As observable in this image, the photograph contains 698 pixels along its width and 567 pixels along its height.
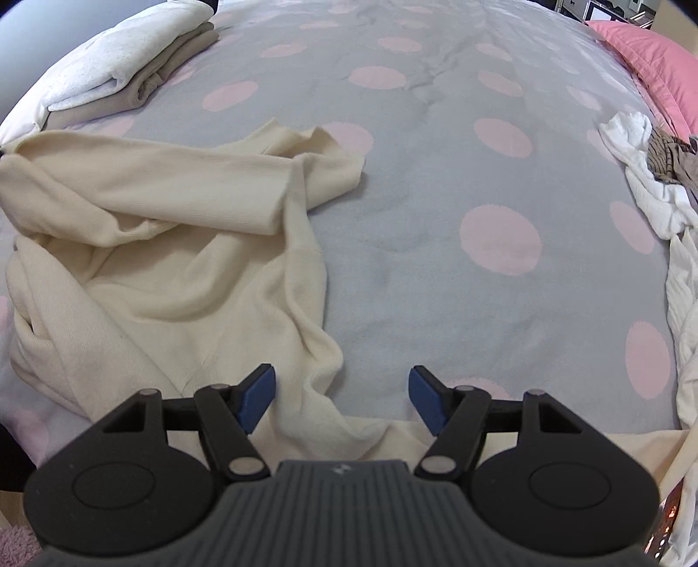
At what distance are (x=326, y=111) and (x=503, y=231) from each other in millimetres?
220

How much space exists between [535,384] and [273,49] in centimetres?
56.1

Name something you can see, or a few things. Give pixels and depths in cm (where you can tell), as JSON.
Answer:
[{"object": "cream sweater", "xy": [175, 262], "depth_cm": 20.2}, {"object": "pink pillow", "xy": [655, 57]}]

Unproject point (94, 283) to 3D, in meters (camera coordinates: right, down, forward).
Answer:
(-0.188, -0.008, 0.195)

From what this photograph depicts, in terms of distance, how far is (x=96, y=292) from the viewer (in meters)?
0.19

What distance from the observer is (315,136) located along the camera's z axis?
220 millimetres

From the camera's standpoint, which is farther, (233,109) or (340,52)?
(340,52)

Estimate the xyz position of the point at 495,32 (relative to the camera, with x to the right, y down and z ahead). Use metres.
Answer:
(0.328, -0.562, 0.474)

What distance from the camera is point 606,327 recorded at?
0.655ft

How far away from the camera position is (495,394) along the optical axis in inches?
7.31

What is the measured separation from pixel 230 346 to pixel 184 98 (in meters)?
0.38

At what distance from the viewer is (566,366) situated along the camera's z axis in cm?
19.0

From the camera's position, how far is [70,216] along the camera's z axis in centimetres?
18.6

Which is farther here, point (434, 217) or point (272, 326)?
point (434, 217)

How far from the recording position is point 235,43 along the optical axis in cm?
43.8

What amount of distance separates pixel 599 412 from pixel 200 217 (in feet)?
1.01

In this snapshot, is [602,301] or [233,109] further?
[233,109]

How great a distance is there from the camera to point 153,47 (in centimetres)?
32.1
